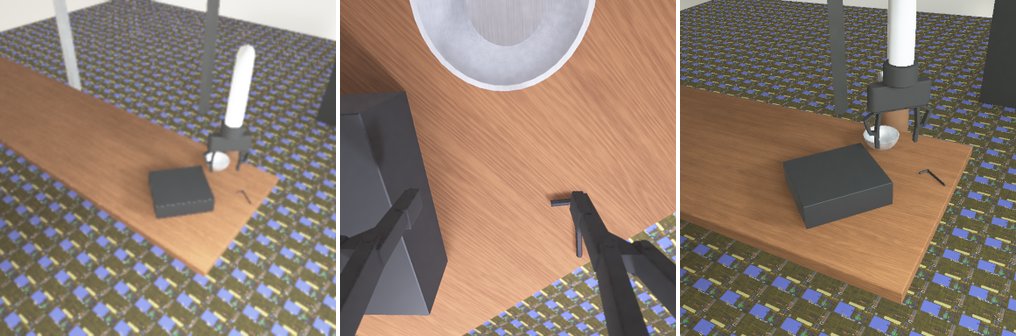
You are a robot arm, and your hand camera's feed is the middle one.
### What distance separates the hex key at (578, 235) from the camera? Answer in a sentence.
Relative to the camera, the hex key at (578, 235) sits at a depth of 23.4 centimetres.

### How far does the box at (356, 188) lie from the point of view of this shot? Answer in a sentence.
The distance between the lens and the box at (356, 188) is 15.5 centimetres.

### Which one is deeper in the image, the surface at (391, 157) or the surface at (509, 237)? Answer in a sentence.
Comparing the surface at (391, 157) and the surface at (509, 237), the more distant object is the surface at (509, 237).

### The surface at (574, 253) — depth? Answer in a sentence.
The surface at (574, 253) lies at roughly 25.2 centimetres from the camera.

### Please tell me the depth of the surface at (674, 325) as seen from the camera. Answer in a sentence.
Relative to the camera, the surface at (674, 325) sits at a depth of 159.1 centimetres.

